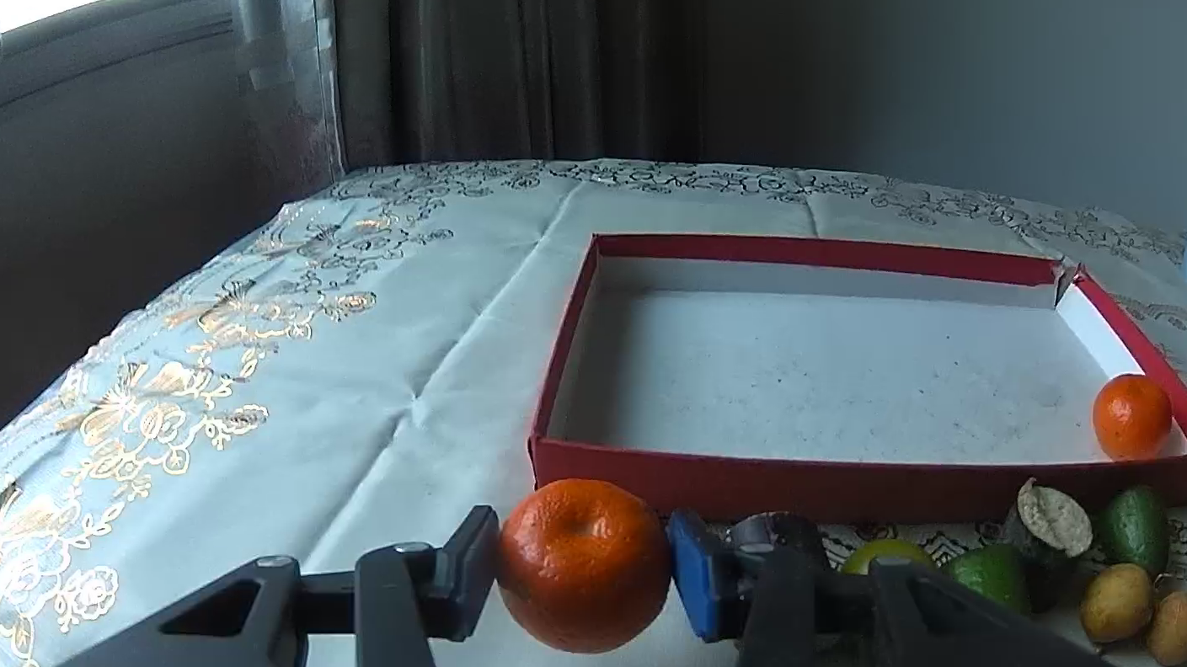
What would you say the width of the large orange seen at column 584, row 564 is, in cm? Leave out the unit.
3.6
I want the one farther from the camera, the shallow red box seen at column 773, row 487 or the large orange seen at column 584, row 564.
shallow red box
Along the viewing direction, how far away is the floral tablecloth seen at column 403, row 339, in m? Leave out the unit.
0.339
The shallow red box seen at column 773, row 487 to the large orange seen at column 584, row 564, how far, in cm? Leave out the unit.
10.5
